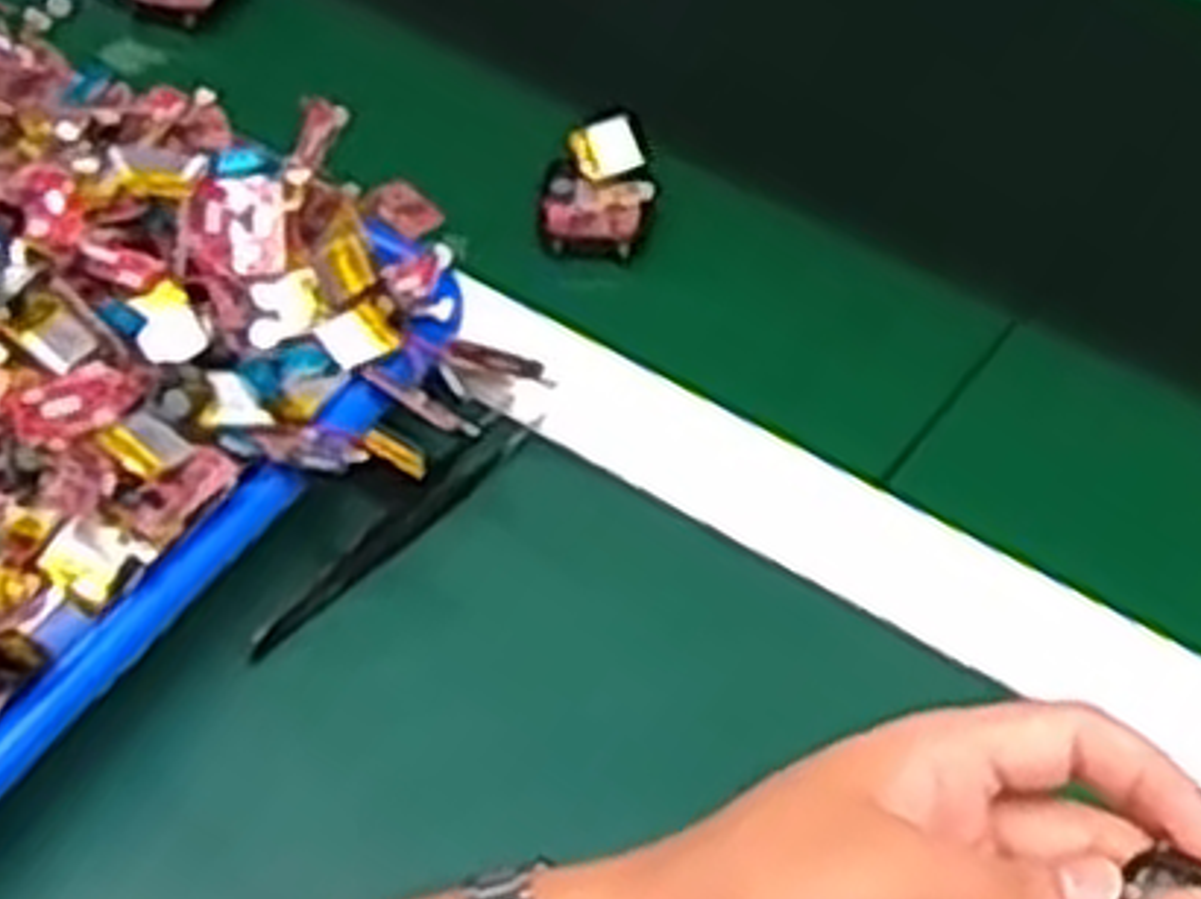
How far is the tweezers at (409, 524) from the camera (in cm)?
57.2
